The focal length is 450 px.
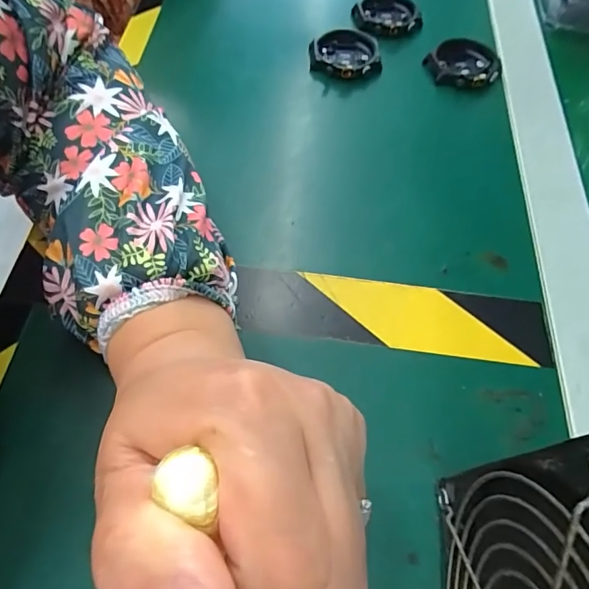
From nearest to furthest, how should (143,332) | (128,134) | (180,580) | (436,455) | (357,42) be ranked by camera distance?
(180,580) → (143,332) → (128,134) → (436,455) → (357,42)

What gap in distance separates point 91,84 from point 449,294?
0.219m

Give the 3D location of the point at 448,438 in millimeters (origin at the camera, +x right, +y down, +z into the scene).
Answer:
(75, 70, 228)

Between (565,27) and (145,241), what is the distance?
438 millimetres

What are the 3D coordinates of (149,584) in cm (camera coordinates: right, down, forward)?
(-2.7, 5.4, 8.6)

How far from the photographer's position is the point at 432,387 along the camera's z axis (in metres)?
0.239

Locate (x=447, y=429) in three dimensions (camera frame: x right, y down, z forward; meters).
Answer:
(0.075, 0.066, 0.230)

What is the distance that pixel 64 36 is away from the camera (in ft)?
0.682

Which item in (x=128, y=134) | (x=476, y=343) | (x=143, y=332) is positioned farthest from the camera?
(x=476, y=343)

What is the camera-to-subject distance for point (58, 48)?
208 millimetres

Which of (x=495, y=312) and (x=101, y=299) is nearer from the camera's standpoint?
(x=101, y=299)

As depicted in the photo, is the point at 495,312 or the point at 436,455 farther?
the point at 495,312

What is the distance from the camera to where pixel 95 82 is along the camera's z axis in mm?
209

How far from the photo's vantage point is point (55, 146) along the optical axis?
0.660 ft

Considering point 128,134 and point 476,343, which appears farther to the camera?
point 476,343

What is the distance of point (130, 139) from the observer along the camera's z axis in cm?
20.1

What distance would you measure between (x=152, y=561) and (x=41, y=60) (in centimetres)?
20.5

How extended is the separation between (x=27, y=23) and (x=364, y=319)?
21.5 cm

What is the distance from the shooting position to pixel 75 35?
0.208 metres

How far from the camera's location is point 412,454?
0.223 meters

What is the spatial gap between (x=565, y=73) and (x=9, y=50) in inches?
17.92

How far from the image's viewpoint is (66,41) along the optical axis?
208mm

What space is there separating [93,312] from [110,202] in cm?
4.7
